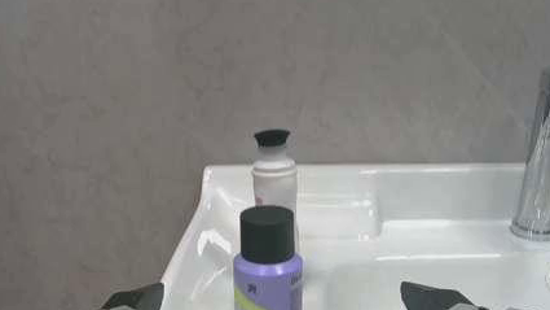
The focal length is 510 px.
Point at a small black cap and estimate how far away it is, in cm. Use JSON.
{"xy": [268, 136], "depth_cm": 43.8}
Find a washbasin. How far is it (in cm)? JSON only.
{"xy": [382, 226], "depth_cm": 63.1}
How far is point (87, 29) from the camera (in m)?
0.63
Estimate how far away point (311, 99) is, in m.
0.64
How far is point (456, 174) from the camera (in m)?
0.63
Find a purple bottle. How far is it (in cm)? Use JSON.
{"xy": [268, 265], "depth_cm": 30.6}
